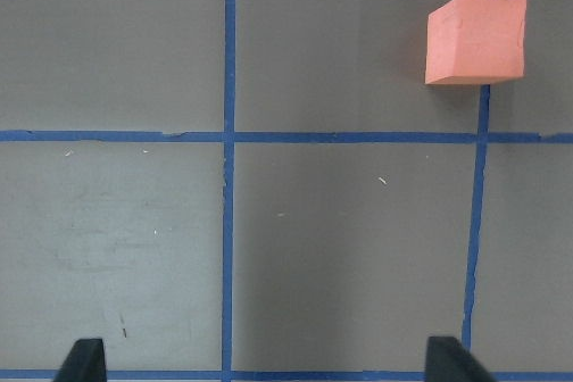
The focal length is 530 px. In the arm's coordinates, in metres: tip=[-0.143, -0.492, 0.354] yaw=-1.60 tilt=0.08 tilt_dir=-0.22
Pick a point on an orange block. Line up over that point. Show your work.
Orange block: pixel (473, 42)
Where the gripper would land: (241, 212)
Offset right in the picture ≈ 0.192 m
Offset up in the picture ≈ 0.144 m
Picture right, in the arm's axes = (cos(yaw), sin(yaw)) = (cos(-1.60), sin(-1.60)) = (-0.029, -1.000)
Picture up, in the arm's axes = (-sin(yaw), cos(yaw)) = (1.000, -0.029)
Move = offset right × picture right + offset up × picture up = 0.192 × (-0.029, -1.000) + 0.144 × (1.000, -0.029) = (0.138, -0.196) m
Goal = tip + move = (-0.143, -0.492) + (0.138, -0.196) = (-0.005, -0.688) m
Distance to move = √(0.138² + (-0.196)²) = 0.240 m
Lined up to begin with (within 0.02 m)? 0.240 ≥ 0.02, so no
